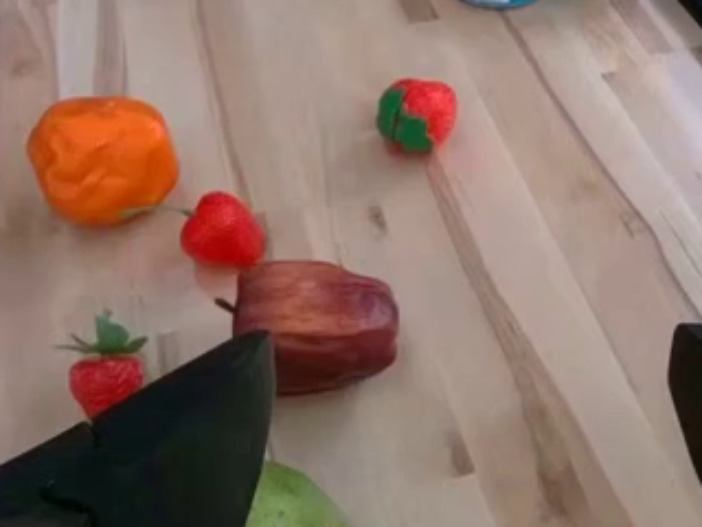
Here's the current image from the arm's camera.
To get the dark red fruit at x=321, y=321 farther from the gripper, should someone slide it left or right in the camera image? Left
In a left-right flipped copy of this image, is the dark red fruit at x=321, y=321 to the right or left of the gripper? Right
